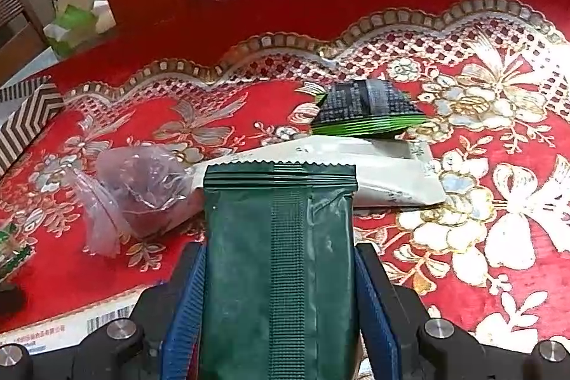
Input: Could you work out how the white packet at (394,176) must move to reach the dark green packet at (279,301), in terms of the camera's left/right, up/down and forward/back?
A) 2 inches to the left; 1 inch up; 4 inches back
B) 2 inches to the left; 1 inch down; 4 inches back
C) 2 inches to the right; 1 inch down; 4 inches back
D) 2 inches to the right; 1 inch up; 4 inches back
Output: B
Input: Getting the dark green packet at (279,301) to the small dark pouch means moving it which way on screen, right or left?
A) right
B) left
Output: A
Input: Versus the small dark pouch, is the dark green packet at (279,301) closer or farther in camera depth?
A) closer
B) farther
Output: A
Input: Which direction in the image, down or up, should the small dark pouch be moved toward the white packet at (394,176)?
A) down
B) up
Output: A
